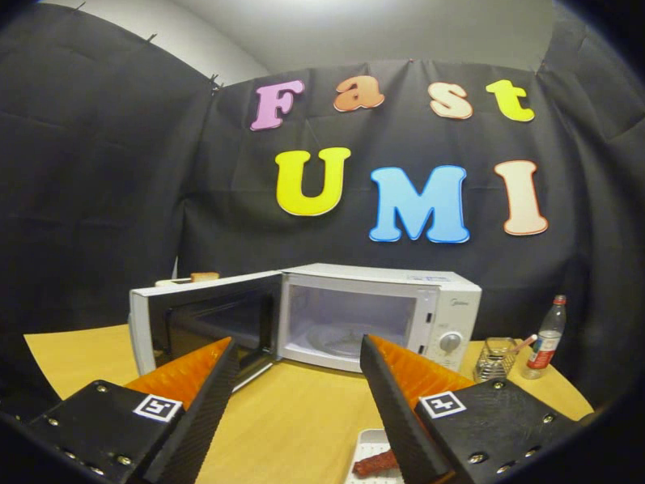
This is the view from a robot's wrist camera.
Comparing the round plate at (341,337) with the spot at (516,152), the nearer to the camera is the round plate at (341,337).
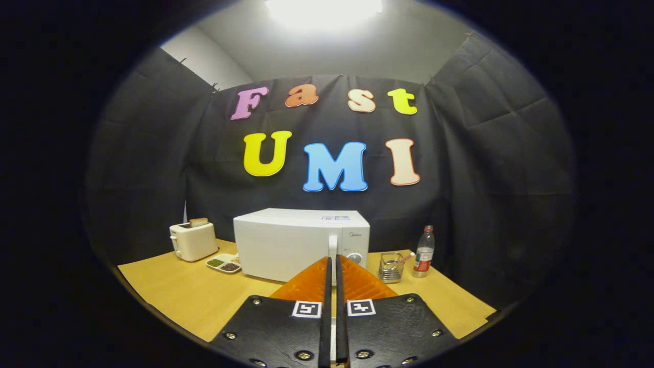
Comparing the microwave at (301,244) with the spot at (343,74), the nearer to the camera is the microwave at (301,244).
